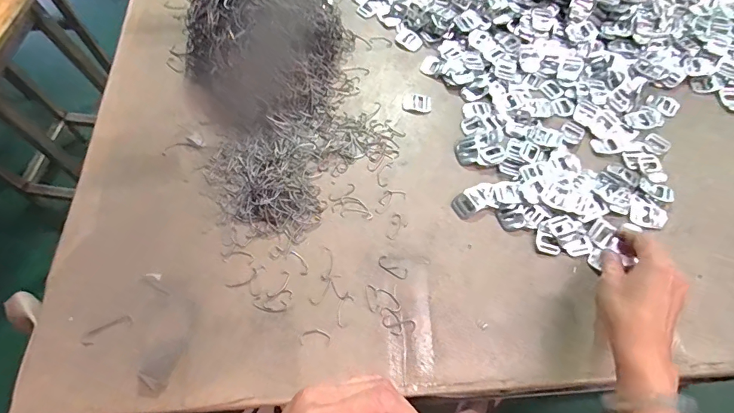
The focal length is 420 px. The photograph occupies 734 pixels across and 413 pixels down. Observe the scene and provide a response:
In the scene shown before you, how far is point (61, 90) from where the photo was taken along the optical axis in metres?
1.661

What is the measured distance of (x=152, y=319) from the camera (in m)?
0.445

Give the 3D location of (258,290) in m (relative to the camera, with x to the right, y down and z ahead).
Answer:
(-0.118, 0.092, 0.454)

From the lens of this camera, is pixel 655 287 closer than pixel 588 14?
Yes

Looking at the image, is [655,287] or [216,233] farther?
[216,233]

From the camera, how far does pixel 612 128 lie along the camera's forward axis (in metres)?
0.543

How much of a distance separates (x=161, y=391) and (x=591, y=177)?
20.93 inches

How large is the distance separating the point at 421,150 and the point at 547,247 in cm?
19.2

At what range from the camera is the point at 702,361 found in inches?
16.25

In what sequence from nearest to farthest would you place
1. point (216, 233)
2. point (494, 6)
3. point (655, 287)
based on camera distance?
point (655, 287), point (216, 233), point (494, 6)

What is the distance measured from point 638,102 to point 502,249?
292mm

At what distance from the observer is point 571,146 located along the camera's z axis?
532mm

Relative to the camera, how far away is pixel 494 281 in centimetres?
46.0

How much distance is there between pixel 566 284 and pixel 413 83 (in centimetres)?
33.1

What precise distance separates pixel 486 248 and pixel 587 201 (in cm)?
13.0

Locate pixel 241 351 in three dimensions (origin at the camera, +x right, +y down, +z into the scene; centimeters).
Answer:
(-12.9, 14.8, 42.8)

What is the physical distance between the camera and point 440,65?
0.600 m

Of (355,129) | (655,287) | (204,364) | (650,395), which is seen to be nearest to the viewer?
(650,395)

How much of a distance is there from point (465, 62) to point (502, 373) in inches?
16.31

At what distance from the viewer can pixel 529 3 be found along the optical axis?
61.9 centimetres

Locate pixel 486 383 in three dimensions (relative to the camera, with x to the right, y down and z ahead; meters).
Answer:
(0.118, 0.173, 0.408)

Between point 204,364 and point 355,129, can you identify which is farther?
point 355,129

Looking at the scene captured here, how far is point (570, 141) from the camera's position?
20.96 inches
